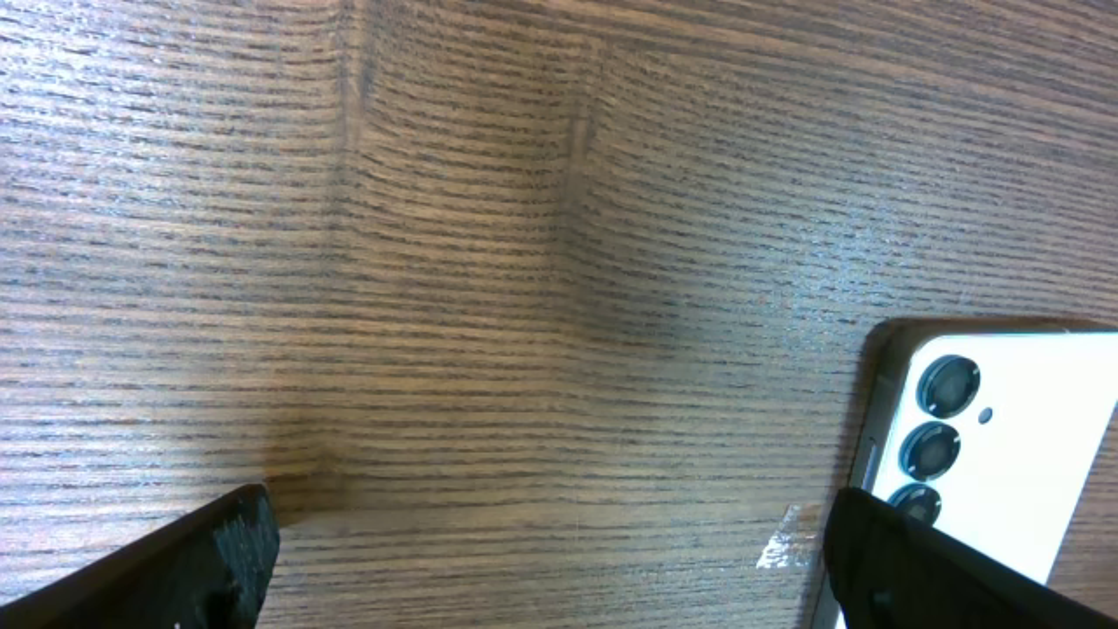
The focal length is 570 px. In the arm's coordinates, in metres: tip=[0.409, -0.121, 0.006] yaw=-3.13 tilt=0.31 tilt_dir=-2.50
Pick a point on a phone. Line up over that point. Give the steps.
Phone: pixel (996, 393)
Going straight down, the gripper lands at: (533, 465)
Offset right in the picture ~ 0.107 m
Offset up in the picture ~ 0.007 m
Picture right, in the arm's axes = (cos(yaw), sin(yaw)) = (cos(-3.13), sin(-3.13)) = (-1.000, -0.012)
Picture up, in the arm's axes = (-sin(yaw), cos(yaw)) = (0.012, -1.000)
Move = offset right * picture right + offset up * picture up = 0.107 * (-1.000, -0.012) + 0.007 * (0.012, -1.000) = (-0.107, -0.008) m
New position = tip + move = (0.409, -0.121) + (-0.107, -0.008) = (0.302, -0.129) m
Length of the move = sqrt((-0.107)**2 + (-0.008)**2) = 0.107 m
Lined up already (within 0.02 m)? 0.107 >= 0.02, so no
